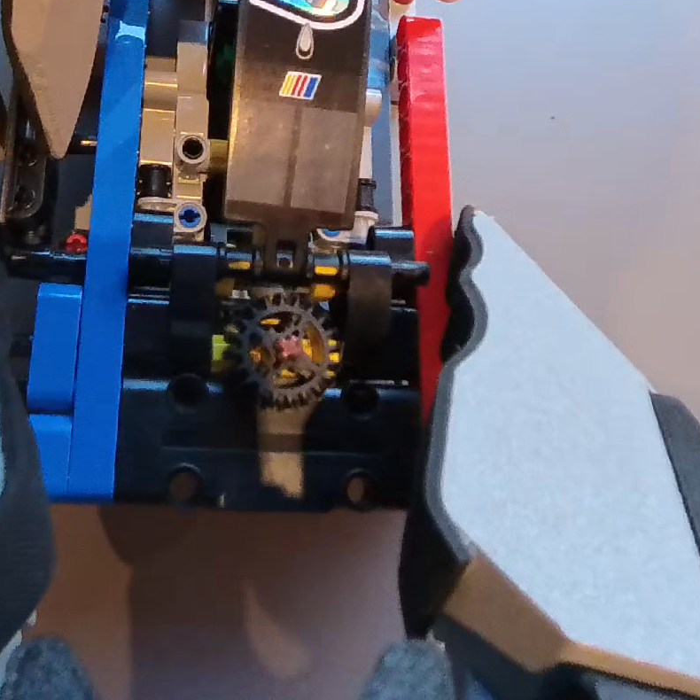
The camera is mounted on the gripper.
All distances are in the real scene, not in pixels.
A straight line from point (447, 451) to point (12, 689) would be 49 mm long.
Out of point (569, 276) and point (447, 451), closest to the camera is point (447, 451).
The vector from point (352, 408) to point (182, 556) has a length of 62 mm.
The distance from the camera to point (352, 408) is 141 mm.
As far as I can tell, point (182, 556) is 169 mm from the camera.
Point (411, 658) is at a depth of 64 mm.
The camera sees point (110, 9) at a depth of 135 mm.
